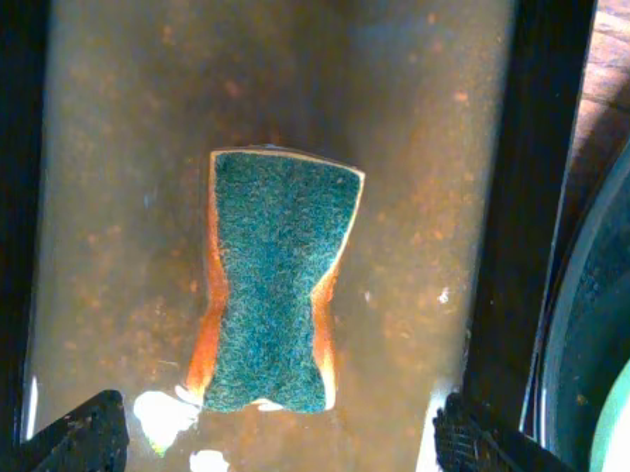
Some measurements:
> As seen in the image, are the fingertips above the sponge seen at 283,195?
No.
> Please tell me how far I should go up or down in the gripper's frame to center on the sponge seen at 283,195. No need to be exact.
Up: 1 in.
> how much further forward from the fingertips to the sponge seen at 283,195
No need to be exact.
Approximately 3 in.
